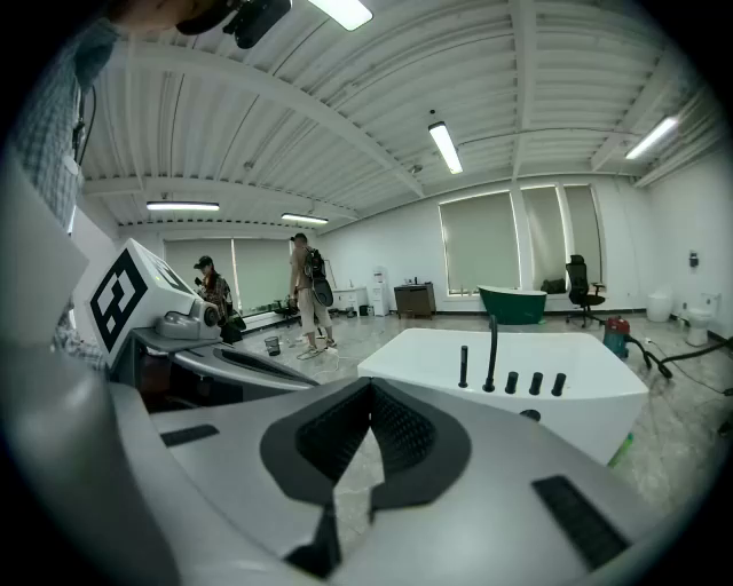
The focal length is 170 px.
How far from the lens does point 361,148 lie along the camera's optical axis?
1.821 metres

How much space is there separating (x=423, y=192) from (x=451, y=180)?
2.222 feet

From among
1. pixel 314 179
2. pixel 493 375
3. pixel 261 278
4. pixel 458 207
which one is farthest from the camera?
pixel 261 278

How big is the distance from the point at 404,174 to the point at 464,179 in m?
1.384

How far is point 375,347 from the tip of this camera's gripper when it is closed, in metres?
2.664

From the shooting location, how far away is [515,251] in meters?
2.877

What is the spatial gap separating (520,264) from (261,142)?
4.755m

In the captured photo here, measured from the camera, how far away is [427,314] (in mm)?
3616

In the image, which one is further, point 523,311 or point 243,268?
point 243,268

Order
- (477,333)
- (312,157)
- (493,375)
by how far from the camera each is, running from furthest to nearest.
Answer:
1. (312,157)
2. (477,333)
3. (493,375)

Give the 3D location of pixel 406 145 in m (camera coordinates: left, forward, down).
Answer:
(-0.514, 2.029, -2.058)

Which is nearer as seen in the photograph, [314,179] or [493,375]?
[493,375]

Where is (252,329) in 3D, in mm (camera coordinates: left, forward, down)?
(3170, 4025, 1100)

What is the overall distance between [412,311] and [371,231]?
245.1 centimetres

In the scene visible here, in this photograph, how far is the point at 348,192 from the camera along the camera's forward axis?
3.393 m

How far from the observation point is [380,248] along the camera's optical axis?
455.3 cm

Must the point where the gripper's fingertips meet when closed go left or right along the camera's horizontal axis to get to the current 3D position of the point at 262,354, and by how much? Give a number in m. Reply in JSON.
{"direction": "left", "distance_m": 1.873}

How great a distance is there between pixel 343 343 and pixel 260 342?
1.902 m

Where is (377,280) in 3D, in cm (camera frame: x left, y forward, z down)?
(-18.6, 448.2, -19.3)

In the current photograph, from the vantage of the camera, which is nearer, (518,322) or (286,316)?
(518,322)

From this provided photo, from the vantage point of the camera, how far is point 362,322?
408.0 centimetres

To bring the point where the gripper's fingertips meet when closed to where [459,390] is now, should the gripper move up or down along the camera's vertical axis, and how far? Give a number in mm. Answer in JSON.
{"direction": "down", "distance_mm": 398}

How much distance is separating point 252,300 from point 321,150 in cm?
420.0

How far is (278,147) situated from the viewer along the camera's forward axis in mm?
1670

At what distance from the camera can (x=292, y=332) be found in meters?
3.766

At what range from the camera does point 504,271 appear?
3079 millimetres

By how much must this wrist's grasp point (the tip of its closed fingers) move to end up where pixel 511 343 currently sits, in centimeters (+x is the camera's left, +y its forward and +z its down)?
(-96.5, 83.5, 32.6)
